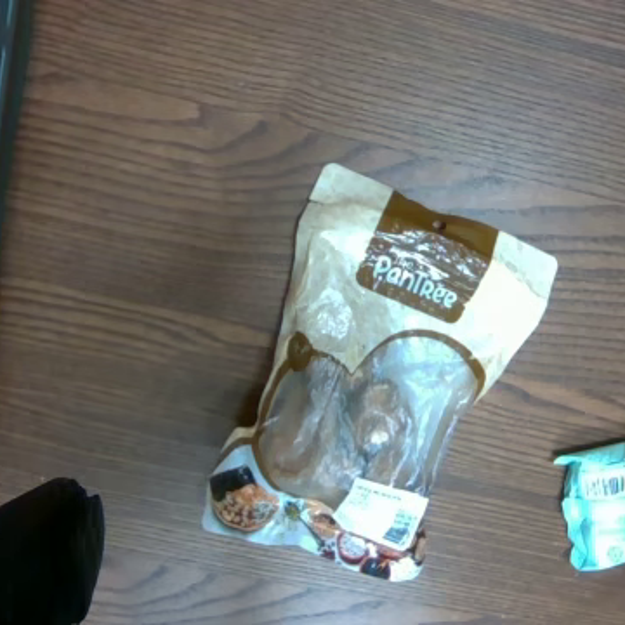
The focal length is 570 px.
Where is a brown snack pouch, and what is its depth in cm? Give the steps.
Position in the image: (419, 287)
Endpoints: (307, 549), (442, 216)
Apparent size = √((442 - 307)² + (549 - 216)²) = 359 px
Real size ≈ 21.5 cm
Depth = focal length × real size / apparent size = 570 × 21.5 / 359 = 34.1 cm
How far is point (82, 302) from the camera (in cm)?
33.8
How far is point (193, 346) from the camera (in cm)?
34.6
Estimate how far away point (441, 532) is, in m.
0.370
